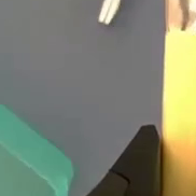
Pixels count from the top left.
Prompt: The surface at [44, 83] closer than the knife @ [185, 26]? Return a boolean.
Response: False

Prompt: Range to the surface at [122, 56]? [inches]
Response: 11.1 inches

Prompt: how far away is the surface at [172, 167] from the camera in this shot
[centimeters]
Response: 8.7 centimeters

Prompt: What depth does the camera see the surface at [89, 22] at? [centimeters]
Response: 28.8 centimeters

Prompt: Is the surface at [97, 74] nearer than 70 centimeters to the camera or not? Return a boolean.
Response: True

